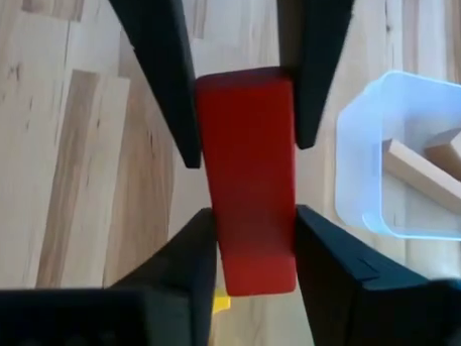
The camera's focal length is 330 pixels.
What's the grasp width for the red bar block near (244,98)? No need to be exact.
Around 1 in, I'd say.
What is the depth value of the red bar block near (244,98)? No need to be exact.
Somewhere near 3 in.
